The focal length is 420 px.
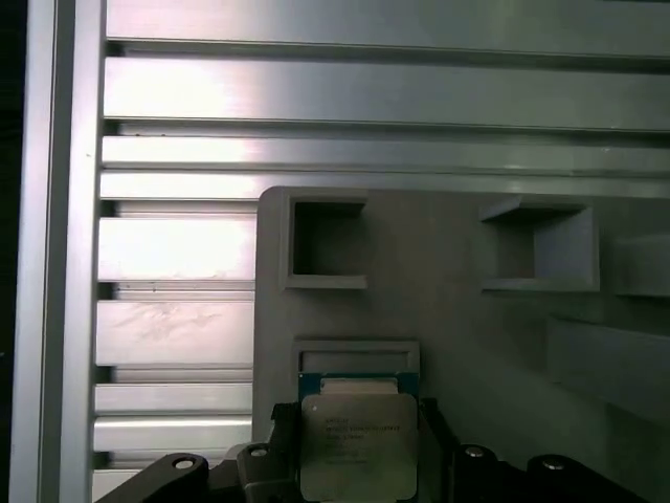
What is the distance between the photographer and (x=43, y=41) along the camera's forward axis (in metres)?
0.201

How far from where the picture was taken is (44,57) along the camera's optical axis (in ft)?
0.659

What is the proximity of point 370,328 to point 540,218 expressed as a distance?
9.3cm

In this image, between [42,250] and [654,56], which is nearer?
[42,250]

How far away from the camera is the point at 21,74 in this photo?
20.2cm

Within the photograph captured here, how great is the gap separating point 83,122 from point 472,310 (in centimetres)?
21.1

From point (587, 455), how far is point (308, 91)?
22.6 cm

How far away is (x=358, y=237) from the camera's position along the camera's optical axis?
199 millimetres

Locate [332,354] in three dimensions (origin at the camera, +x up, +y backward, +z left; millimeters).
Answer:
(-44, -185, 0)

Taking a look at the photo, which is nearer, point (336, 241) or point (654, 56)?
point (336, 241)

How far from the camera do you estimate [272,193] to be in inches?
7.84

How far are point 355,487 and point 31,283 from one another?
17.3cm

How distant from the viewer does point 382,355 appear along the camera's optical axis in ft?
0.610

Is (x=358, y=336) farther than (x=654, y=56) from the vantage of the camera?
No

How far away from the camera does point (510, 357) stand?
200 mm

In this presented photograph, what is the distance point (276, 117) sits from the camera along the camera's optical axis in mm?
207

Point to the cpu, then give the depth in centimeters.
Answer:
(356, 451), 14.7 centimeters

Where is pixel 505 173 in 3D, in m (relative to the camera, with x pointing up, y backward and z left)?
(0.042, -0.212, -0.088)
